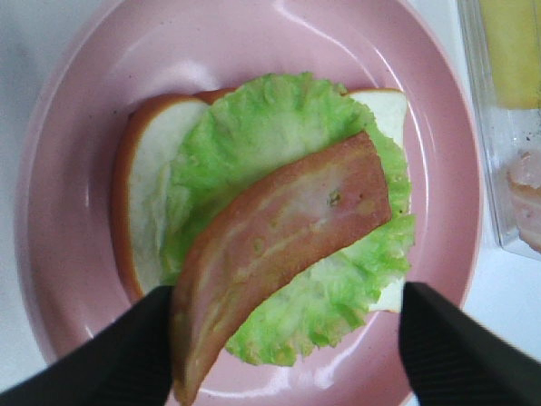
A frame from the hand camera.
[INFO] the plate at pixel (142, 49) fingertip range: 11 cm.
